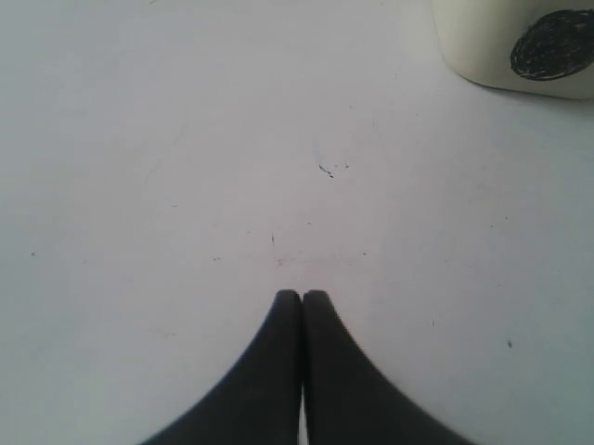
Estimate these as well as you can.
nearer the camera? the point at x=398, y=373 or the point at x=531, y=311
point at x=398, y=373
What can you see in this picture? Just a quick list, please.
Scuffed pale surface, cream object with black patch, dark gripper tip
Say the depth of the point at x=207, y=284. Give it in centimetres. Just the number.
24.0
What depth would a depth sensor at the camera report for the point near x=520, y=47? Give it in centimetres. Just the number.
35.7
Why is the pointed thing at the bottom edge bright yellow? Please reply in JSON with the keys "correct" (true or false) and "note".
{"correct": false, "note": "The pointed thing at the bottom edge is dark, nearly black, not bright yellow."}
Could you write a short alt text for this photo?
A dark gripper points across a mostly bare, scuffed pale surface toward a cream-coloured object in the top right corner.
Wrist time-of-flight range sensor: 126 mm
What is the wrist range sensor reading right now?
126 mm
